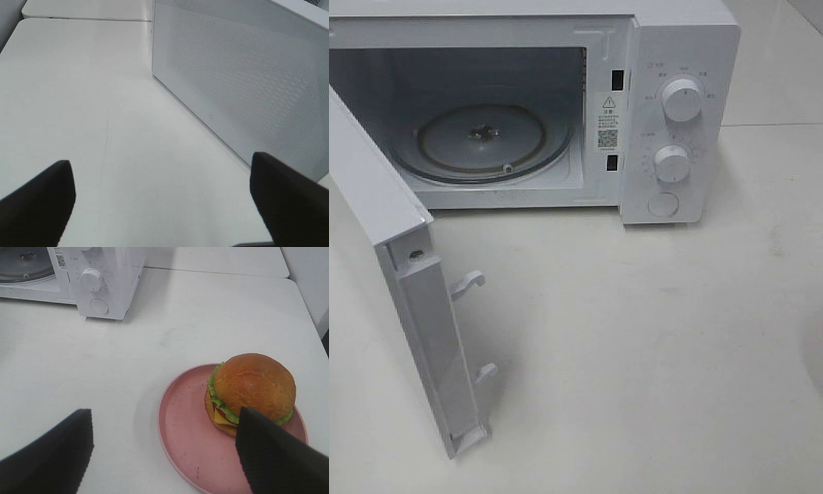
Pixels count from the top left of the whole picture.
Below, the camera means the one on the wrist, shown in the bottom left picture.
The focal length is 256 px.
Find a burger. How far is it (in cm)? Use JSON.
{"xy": [252, 388], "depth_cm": 31.6}
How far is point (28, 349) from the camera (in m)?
0.49
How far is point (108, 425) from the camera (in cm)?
38.9
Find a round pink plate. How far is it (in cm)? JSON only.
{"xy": [190, 427], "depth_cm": 38.4}
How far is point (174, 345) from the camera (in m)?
0.51
